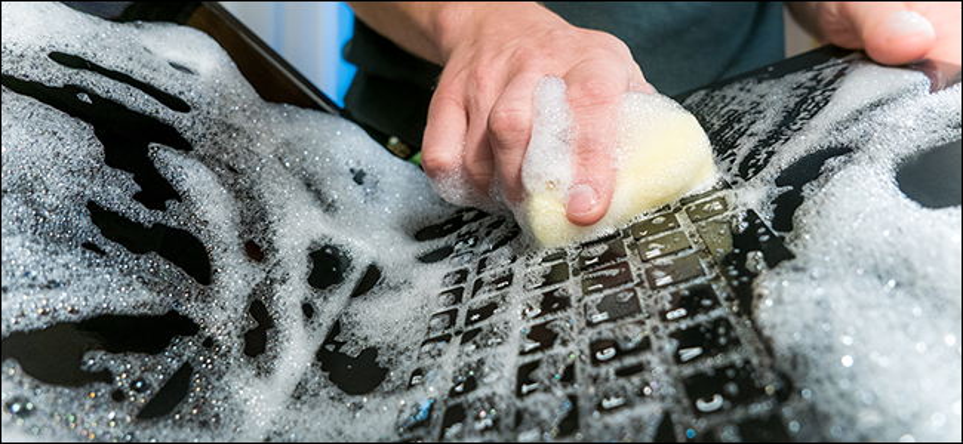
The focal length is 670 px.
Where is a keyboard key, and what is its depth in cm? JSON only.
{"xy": [723, 388], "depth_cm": 15.8}
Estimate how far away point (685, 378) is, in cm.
16.3
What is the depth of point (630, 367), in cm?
17.2
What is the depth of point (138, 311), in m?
0.223
